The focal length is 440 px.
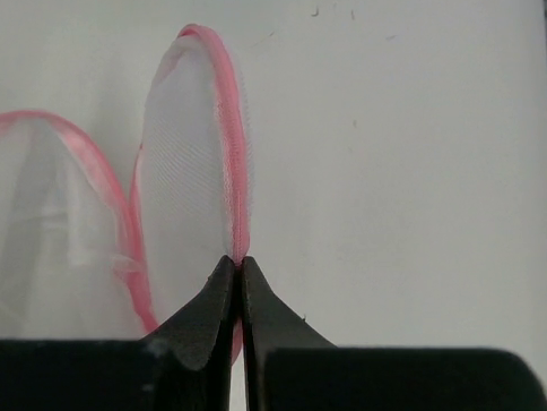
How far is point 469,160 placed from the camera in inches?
17.47

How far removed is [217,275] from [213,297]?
0.061ft

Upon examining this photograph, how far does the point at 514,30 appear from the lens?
545 mm

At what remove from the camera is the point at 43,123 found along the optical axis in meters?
0.303

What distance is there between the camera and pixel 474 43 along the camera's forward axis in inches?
19.98

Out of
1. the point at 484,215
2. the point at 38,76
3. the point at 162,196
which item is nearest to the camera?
the point at 162,196

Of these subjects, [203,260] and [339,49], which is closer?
[203,260]

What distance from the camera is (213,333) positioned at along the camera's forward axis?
0.274 ft

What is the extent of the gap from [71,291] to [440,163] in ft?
1.109

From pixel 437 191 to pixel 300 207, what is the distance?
14.2 cm

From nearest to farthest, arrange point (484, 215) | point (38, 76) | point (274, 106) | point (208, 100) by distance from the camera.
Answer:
point (208, 100)
point (38, 76)
point (274, 106)
point (484, 215)

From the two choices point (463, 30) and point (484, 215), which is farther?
point (463, 30)

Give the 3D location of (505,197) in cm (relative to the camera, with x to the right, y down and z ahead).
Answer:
(22.6, -0.7, 44.5)

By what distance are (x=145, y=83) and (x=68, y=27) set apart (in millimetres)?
73

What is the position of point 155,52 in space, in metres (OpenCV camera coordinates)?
(-0.096, -0.124, 0.355)

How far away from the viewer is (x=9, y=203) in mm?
275

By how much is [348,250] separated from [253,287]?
25.6 centimetres

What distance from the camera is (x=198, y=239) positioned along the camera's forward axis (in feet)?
0.588

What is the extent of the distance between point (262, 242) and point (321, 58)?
0.192 metres

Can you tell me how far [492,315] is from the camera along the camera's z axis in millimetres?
392

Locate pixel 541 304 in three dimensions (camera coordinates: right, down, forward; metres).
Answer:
(0.246, 0.090, 0.418)

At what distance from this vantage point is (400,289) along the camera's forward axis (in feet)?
1.203

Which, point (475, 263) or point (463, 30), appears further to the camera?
point (463, 30)
